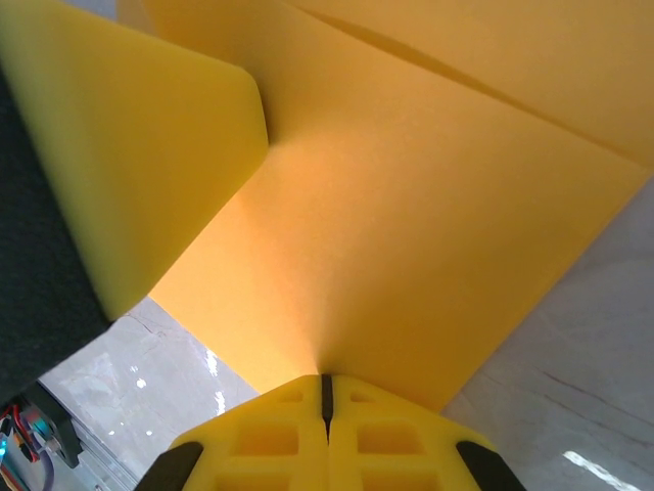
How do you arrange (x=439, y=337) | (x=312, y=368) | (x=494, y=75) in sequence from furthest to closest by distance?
(x=312, y=368) > (x=439, y=337) > (x=494, y=75)

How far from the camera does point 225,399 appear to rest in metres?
0.129

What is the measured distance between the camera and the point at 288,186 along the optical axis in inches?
2.95

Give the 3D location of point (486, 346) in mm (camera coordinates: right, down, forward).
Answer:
(27, 16, 65)

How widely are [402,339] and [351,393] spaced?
0.053 feet

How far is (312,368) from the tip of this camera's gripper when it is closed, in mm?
8

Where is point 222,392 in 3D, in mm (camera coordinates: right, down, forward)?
(-32, 46, 128)

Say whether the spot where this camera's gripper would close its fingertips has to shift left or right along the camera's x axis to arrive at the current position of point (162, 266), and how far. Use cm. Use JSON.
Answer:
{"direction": "left", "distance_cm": 2.2}

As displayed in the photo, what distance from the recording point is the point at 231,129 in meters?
0.061

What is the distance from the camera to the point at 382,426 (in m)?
0.070

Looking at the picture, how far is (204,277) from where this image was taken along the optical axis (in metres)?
0.104

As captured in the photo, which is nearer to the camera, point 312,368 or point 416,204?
point 416,204

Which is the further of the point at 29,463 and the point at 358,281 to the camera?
the point at 29,463

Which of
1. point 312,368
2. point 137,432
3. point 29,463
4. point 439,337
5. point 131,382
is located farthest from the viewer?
point 29,463

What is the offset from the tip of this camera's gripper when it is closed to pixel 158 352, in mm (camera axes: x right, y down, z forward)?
(-60, 3, 51)

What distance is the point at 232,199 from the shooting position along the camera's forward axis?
0.279 feet

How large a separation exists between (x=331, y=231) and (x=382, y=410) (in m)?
0.034

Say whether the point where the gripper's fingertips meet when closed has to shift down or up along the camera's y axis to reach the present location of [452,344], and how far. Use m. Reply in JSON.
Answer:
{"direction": "up", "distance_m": 0.018}

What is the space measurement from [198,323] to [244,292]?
0.092 ft

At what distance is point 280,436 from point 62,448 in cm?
32.3

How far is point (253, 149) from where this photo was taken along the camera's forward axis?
0.220 ft

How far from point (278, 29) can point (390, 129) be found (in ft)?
0.080

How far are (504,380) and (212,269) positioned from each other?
6.9 cm

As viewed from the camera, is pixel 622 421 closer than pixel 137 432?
Yes

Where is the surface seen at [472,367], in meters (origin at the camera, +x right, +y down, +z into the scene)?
(0.026, 0.021, 0.069)

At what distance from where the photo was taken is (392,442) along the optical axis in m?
0.070

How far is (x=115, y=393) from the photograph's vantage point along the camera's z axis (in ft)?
0.636
